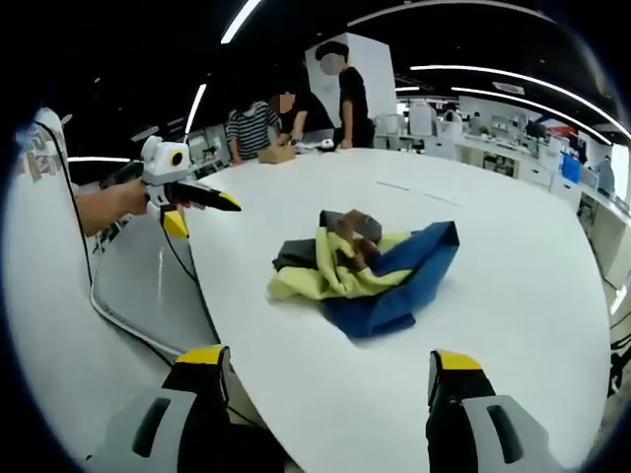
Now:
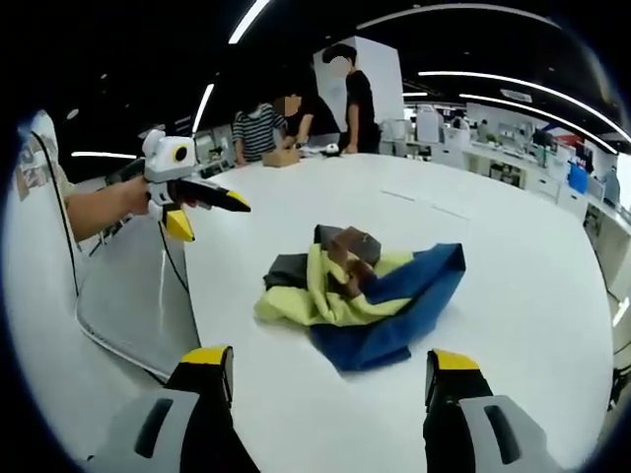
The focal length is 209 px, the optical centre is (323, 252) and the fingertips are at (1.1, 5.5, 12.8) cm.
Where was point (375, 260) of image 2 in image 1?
[378, 238]
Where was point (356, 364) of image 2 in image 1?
[366, 330]
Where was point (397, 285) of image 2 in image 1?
[399, 259]
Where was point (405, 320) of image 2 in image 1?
[408, 289]
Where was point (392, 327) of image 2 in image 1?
[397, 296]
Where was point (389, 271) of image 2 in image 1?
[391, 247]
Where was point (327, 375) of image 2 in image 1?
[338, 344]
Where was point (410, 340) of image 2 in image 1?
[413, 308]
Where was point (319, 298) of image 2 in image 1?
[329, 272]
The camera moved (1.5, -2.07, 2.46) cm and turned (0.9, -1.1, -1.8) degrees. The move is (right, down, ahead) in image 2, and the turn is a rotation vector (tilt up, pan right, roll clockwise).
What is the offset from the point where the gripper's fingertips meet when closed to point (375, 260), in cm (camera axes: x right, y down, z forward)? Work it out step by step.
Match in image 1: (378, 238)
Lens distortion: small
With the camera's turn undone = (378, 238) rotated by (-0.9, 1.1, 1.8) degrees = (383, 243)
Disparity in y = 243 - 260 = -17 px
Pixels from centre = 243 - 252 = -9 px
Depth = (focal length * move down - pixels from centre * move ahead) / disparity = (209 * (-2.07) - (-9) * 2.46) / (-17) = (-432.63 - (-22.14)) / (-17) = -410.49 / (-17) = 24.1 cm
Right of the camera = (x - centre x) * depth / focal length = (375 - 323) * 24.1 / 209 = 6.0 cm
Down from the camera = (y - centre y) * depth / focal length = (260 - 252) * 24.1 / 209 = 0.9 cm
From the fingertips = (right, down, depth) - fingertips = (6.0, 0.9, 24.1) - (1.1, 5.5, 12.8) = (4.9, -4.6, 11.3) cm
Between the fingers? no
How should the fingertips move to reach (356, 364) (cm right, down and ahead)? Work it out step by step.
Match in image 1: (366, 330)
Lens distortion: too large to triangulate
Depth by eye ≈ 17.8 cm
Right of the camera ≈ 3.1 cm
Down from the camera ≈ 10.7 cm
From the fingertips = (right, down, depth) - fingertips = (3.1, 10.7, 17.8) - (1.1, 5.5, 12.8) = (2.0, 5.2, 5.0) cm
Between the fingers? no
